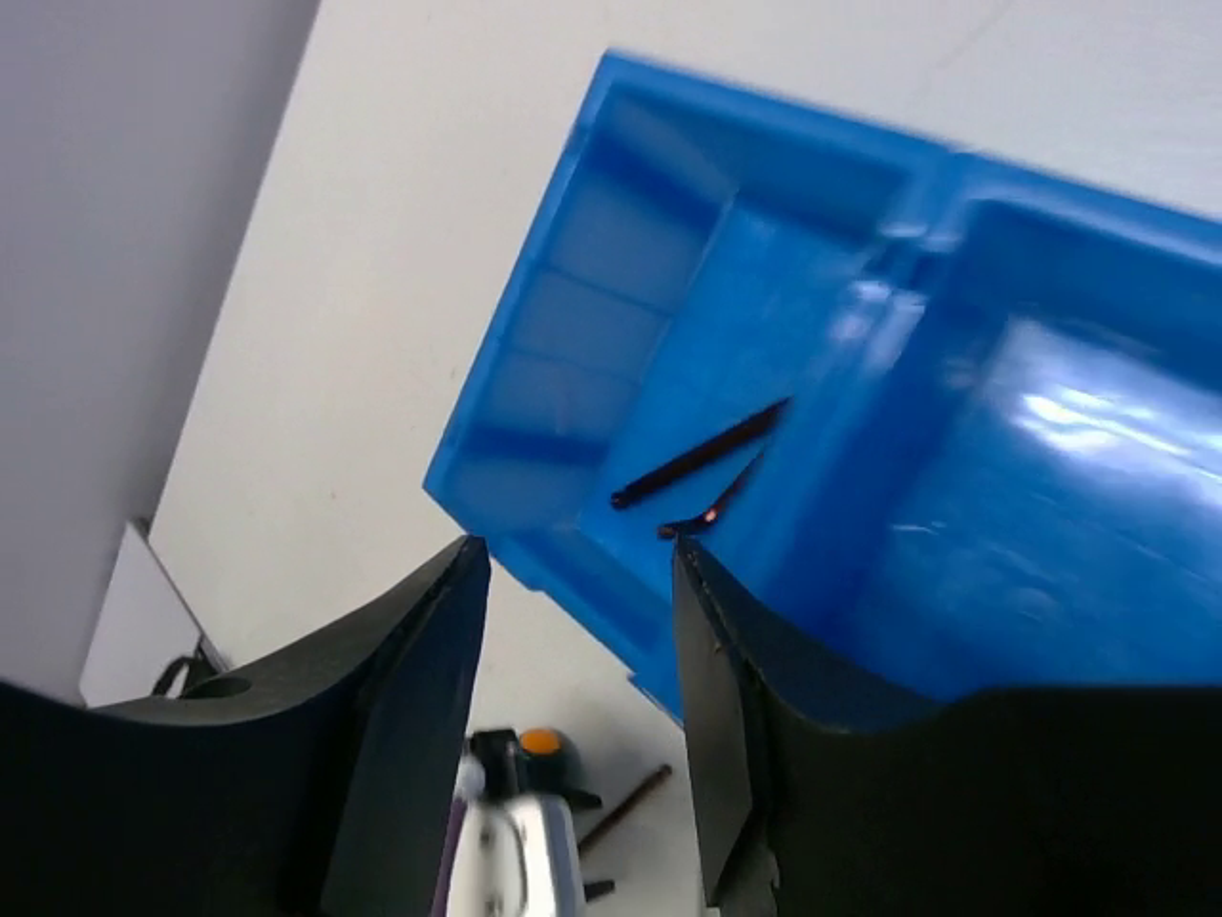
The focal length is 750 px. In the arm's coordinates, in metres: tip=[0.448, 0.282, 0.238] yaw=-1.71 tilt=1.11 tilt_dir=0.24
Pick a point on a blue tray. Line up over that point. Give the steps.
Blue tray: pixel (978, 505)
Spot straight below the gripper: (893, 550)
Gap right in the image ≈ 0.035 m
Gap up in the image ≈ 0.019 m
Image right, in the arm's axes = (cos(yaw), sin(yaw)) = (cos(-1.71), sin(-1.71)) = (-0.139, -0.990)
Image up, in the arm's axes = (-sin(yaw), cos(yaw)) = (0.990, -0.139)
Move = gap right · image right + gap up · image up = 0.035 · (-0.139, -0.990) + 0.019 · (0.990, -0.139) = (0.014, -0.037) m
Target = tip + move = (0.448, 0.282) + (0.014, -0.037) = (0.462, 0.245) m
Length of the move = √(0.014² + (-0.037)²) = 0.040 m
Lined up before moving (within 0.02 m)? 0.040 ≥ 0.02, so no
